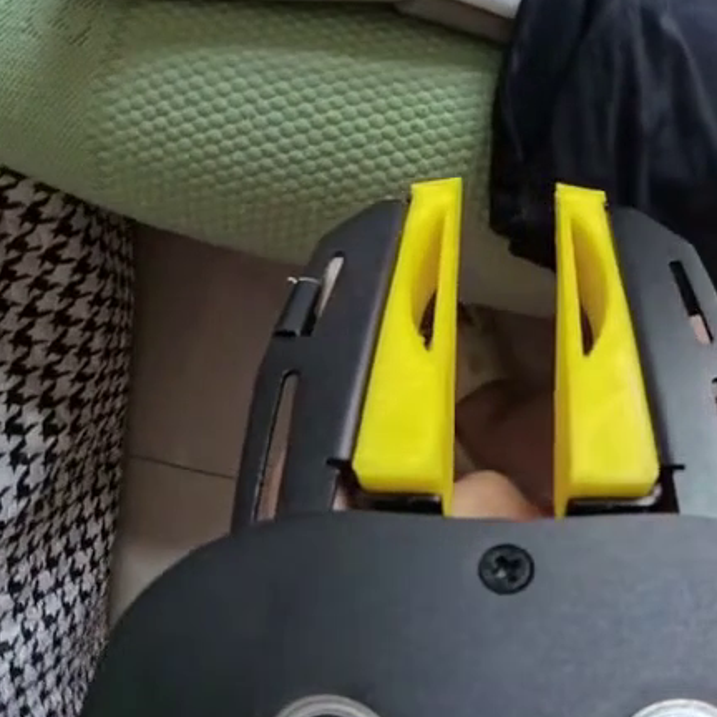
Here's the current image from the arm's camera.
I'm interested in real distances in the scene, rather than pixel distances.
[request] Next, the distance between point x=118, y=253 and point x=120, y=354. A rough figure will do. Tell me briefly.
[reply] Around 11 cm, point to point.
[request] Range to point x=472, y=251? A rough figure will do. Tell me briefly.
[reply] 22 cm from the camera.
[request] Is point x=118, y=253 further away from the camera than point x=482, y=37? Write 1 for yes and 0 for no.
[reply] 1
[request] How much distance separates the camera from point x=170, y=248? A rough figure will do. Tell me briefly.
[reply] Roughly 58 cm.
